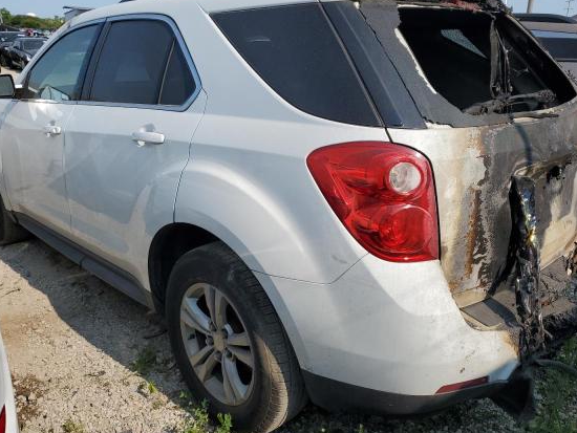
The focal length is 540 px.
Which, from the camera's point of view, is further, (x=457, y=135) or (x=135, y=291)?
(x=135, y=291)

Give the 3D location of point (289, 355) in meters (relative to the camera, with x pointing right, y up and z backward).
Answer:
(0.00, -0.52, -2.01)

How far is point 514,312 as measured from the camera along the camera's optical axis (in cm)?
191

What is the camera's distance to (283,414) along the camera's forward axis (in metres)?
2.11

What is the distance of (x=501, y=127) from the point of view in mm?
1882

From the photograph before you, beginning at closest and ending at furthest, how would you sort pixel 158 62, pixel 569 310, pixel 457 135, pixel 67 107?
1. pixel 457 135
2. pixel 569 310
3. pixel 158 62
4. pixel 67 107

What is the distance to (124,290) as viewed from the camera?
2860 millimetres

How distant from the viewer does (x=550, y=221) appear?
2189mm

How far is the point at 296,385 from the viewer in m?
2.04

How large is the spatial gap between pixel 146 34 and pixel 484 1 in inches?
63.9

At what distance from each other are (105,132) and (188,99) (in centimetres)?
64

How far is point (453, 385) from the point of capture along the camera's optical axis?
1782 millimetres

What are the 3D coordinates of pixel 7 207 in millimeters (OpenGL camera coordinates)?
(-2106, 72, -4053)

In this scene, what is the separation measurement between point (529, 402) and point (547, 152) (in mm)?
925

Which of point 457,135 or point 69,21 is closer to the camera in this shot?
point 457,135

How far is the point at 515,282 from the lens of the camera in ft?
6.44

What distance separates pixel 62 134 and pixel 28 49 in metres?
22.4

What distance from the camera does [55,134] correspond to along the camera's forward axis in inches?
124

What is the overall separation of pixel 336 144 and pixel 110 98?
162 cm

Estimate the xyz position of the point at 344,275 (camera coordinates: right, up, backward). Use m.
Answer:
(0.18, -0.19, -1.73)

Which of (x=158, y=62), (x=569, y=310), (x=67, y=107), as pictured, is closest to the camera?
(x=569, y=310)

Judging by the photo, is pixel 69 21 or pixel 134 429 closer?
pixel 134 429

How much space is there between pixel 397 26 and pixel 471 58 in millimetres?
797
